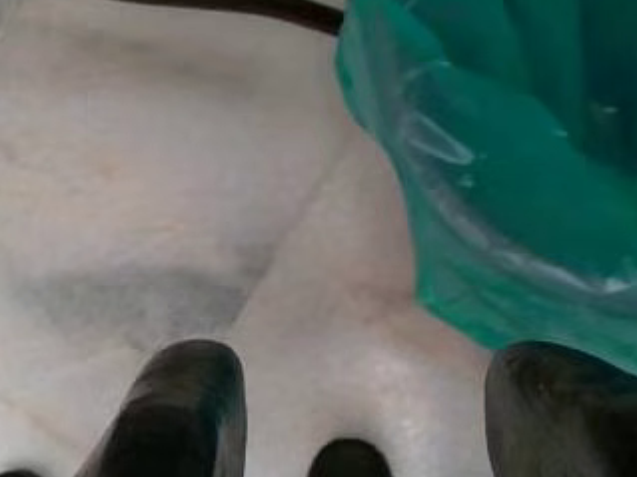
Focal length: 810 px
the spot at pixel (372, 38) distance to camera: 395 mm.
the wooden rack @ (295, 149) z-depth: Not found.
